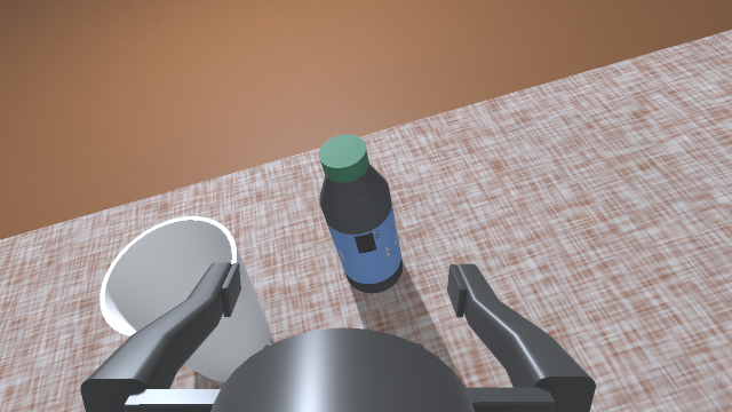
Input: how much further forward from the jaw tips to the cup @ (168,282)
a. 5.4 inches
b. 11.3 inches
Output: a
Input: Along the approach axis only, how far from the fingertips to the bottle @ (359,215)?
a. 2.3 inches
b. 4.7 inches
Output: b
Input: Robot self-check: advance 23 inches in gripper direction; still short of the spot at (601,131)?
a. Yes
b. No
Output: b
Input: How far forward of the tool tip is the spot at (583,132), along the tool axis?
a. 5.1 inches
b. 11.0 inches
c. 16.2 inches
d. 7.5 inches
Output: b
Input: If I wanted my jaws lined up with the cup @ (168,282), how far would I slide sideways?
a. 5.1 inches left
b. 5.1 inches right
Output: a
Input: What lateral offset do the fingertips have to make up to be aligned with the bottle @ (359,215) in inches?
Output: 0.3 inches right
